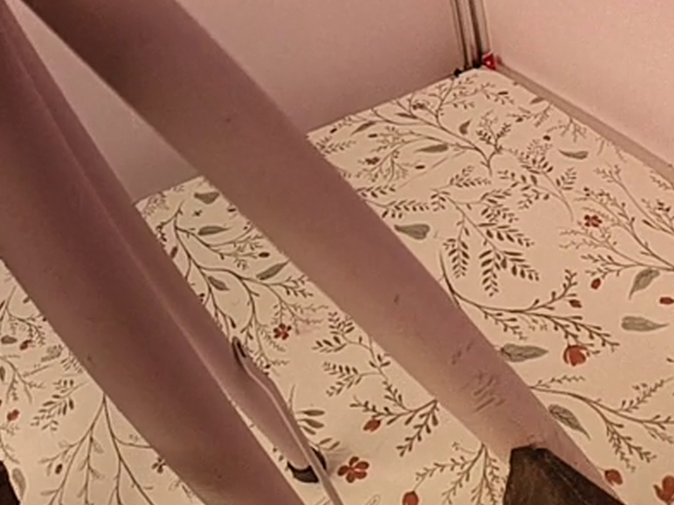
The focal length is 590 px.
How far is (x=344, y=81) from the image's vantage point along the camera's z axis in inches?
27.05

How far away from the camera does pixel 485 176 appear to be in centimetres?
49.9

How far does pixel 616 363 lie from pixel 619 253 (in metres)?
0.098

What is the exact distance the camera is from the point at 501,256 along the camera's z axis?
0.422 meters

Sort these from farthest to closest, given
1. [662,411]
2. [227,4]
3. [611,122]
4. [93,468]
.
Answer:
[227,4] → [611,122] → [93,468] → [662,411]

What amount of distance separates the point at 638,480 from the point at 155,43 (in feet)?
1.030

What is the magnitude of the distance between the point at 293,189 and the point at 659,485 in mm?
291

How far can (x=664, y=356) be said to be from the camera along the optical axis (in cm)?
32.2

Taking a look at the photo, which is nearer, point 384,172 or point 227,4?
point 384,172

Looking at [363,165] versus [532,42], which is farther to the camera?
[532,42]

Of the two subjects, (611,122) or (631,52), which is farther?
(611,122)

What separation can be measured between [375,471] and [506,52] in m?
0.534

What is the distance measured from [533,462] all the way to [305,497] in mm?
243

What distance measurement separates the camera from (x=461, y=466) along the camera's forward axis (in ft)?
1.010

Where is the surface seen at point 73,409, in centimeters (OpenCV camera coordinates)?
(-19.3, 12.2, 39.7)

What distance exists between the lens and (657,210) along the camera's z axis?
0.413m

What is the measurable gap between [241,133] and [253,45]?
59.9 centimetres

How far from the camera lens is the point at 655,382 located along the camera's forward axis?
1.020 feet

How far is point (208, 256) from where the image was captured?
504 millimetres

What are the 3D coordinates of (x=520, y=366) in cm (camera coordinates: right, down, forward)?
(11.3, 7.1, 34.7)

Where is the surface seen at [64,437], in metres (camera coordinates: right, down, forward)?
(-0.191, 0.138, 0.377)

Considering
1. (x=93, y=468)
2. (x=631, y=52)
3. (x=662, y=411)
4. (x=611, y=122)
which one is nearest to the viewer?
(x=662, y=411)

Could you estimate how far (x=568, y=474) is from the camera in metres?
0.089
